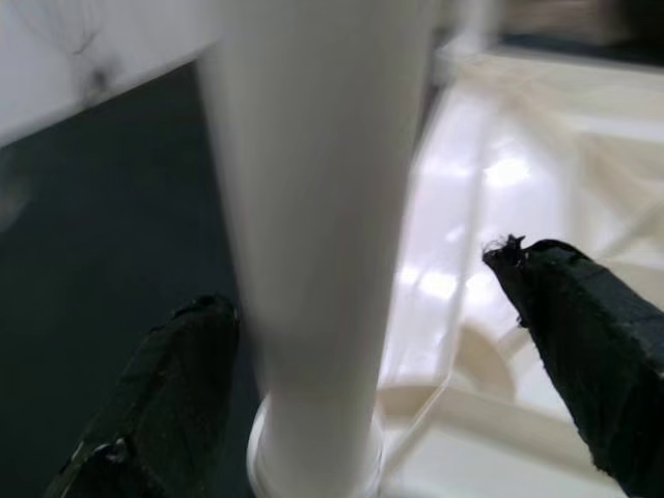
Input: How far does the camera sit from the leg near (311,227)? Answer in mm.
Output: around 69 millimeters
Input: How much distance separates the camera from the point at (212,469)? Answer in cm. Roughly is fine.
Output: around 8 centimeters
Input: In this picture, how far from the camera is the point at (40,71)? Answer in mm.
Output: around 426 millimeters
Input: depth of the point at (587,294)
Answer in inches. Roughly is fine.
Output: around 3 inches
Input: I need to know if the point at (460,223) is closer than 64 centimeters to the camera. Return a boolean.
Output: true
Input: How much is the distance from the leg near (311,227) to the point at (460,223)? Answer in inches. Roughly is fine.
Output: around 10 inches
